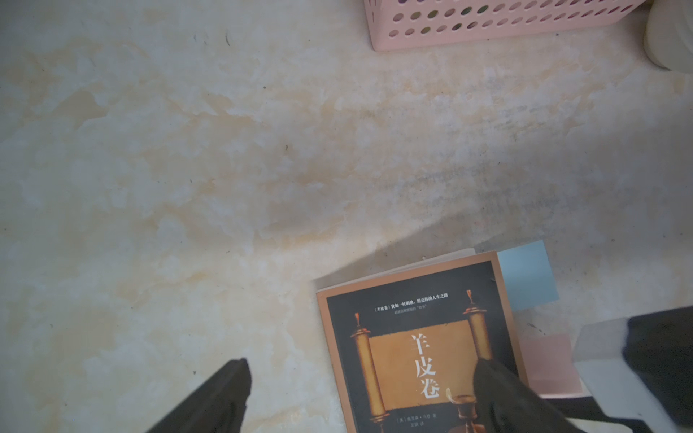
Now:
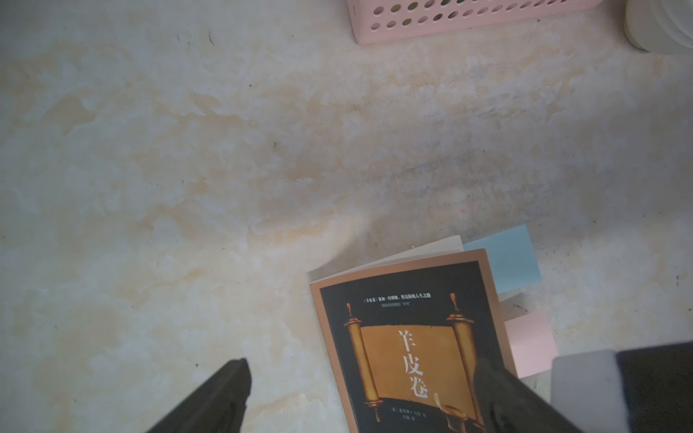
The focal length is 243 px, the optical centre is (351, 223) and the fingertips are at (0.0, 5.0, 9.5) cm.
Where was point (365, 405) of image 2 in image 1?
[369, 421]
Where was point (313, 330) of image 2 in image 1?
[317, 341]
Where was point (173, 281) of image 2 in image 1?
[174, 283]
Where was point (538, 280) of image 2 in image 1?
[554, 299]
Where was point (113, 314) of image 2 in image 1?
[111, 315]
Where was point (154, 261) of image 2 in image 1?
[157, 261]
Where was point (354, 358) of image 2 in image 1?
[360, 371]
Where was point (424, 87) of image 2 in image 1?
[440, 96]
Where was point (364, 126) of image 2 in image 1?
[378, 133]
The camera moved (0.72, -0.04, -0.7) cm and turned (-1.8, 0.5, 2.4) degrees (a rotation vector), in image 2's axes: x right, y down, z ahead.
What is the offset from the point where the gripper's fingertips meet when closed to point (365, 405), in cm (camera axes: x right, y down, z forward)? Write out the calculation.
Match in image 1: (369, 421)
Lens distortion: small
Corrected for the turn = (369, 421) rotated by (1.8, -0.5, -2.4) degrees = (374, 408)
Shift in x = 374 - 365 = 9 px, too small to triangulate
Depth ≈ 20.1 cm
Right of the camera ≈ 1.1 cm
Down from the camera ≈ 14.1 cm
From the fingertips = (right, down, depth) - fingertips = (1.1, 14.1, 20.1) - (0.0, 5.0, 9.5) = (1.1, 9.1, 10.6) cm
Between the fingers? no
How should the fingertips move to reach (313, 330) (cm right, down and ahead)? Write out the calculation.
Match in image 1: (317, 341)
Lens distortion: small
Corrected for the turn = (317, 341) rotated by (1.8, -0.5, -2.4) degrees = (320, 333)
Shift in x = 320 - 313 = 7 px, too small to triangulate
Depth ≈ 21.9 cm
Right of the camera ≈ -3.4 cm
Down from the camera ≈ 9.0 cm
From the fingertips = (right, down, depth) - fingertips = (-3.4, 9.0, 21.9) - (0.0, 5.0, 9.5) = (-3.4, 4.0, 12.4) cm
Between the fingers? no
